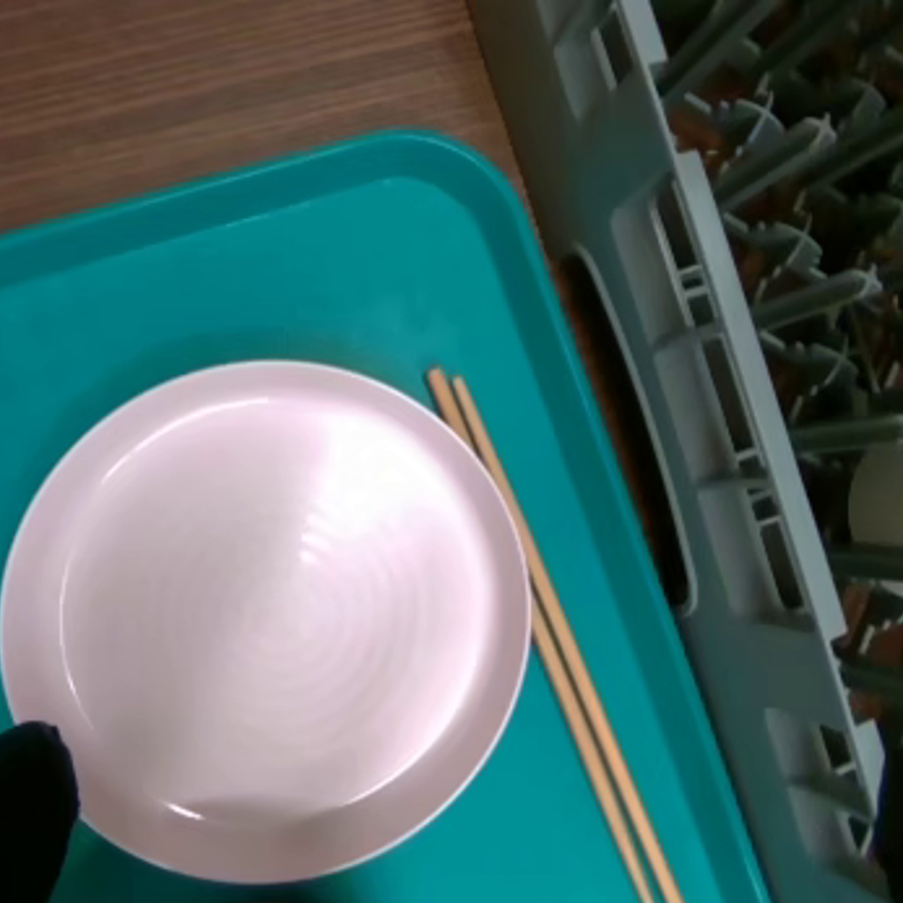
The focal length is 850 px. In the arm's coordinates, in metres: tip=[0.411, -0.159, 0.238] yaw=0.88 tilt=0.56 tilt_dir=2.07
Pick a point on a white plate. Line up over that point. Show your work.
White plate: pixel (264, 628)
Spot straight below the gripper: (331, 595)
Gap right in the image ≈ -0.025 m
Gap up in the image ≈ -0.013 m
Image right, in the arm's axes = (cos(yaw), sin(yaw)) = (cos(0.88), sin(0.88)) = (0.637, 0.771)
Image up, in the arm's axes = (-sin(yaw), cos(yaw)) = (-0.771, 0.637)
Move = gap right × image right + gap up × image up = -0.025 × (0.637, 0.771) + (-0.013) × (-0.771, 0.637) = (-0.006, -0.028) m
Goal = tip + move = (0.411, -0.159) + (-0.006, -0.028) = (0.405, -0.187) m
Distance to move = √((-0.006)² + (-0.028)²) = 0.029 m
Lined up before the move (within 0.02 m)? 0.029 ≥ 0.02, so no
